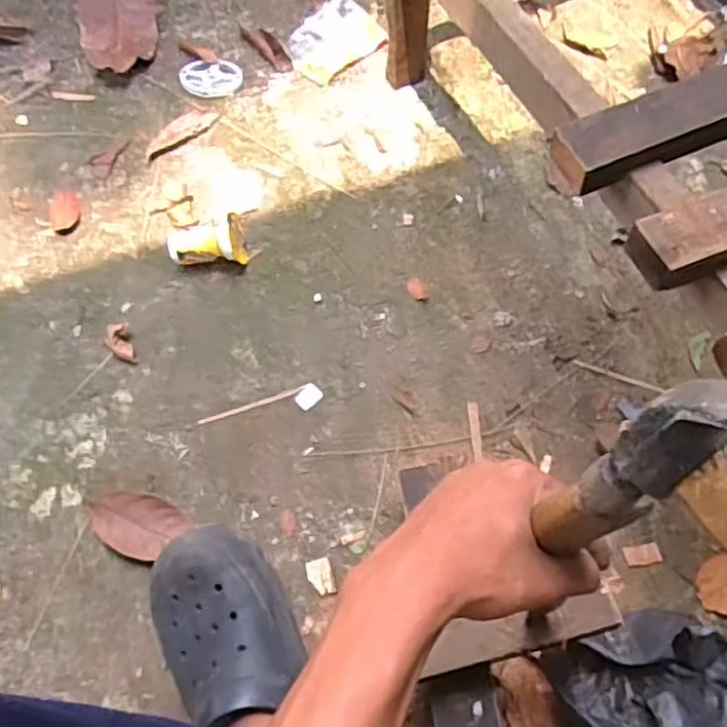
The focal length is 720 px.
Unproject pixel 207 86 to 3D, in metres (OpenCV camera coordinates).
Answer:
(-0.246, -0.438, 1.144)

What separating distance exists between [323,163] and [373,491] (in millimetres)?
514

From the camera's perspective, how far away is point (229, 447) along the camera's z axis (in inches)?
35.17

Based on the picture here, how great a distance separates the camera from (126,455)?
2.913 feet

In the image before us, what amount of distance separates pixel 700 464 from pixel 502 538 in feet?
0.397

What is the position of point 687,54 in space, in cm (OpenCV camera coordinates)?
(50.7, -48.2, 112.9)

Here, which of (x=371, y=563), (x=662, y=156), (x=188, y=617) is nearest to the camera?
(x=371, y=563)

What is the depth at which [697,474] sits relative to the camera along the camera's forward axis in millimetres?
261

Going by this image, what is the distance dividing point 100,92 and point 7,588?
2.509ft

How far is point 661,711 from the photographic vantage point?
2.285 feet

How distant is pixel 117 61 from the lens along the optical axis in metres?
1.176

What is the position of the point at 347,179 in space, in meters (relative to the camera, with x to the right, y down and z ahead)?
(-0.024, -0.276, 1.080)

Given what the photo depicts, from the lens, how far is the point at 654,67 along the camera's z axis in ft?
3.719

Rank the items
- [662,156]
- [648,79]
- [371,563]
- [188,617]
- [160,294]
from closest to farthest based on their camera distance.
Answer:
[371,563] → [188,617] → [662,156] → [160,294] → [648,79]

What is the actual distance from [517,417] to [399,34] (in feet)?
2.018

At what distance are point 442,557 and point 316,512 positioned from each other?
517 mm

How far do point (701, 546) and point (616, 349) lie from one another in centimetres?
25.7

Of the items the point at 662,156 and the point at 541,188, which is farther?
the point at 541,188

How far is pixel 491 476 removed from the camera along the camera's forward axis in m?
0.375

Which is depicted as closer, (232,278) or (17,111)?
(232,278)

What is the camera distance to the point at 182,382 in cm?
93.0

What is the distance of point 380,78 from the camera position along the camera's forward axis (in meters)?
1.167
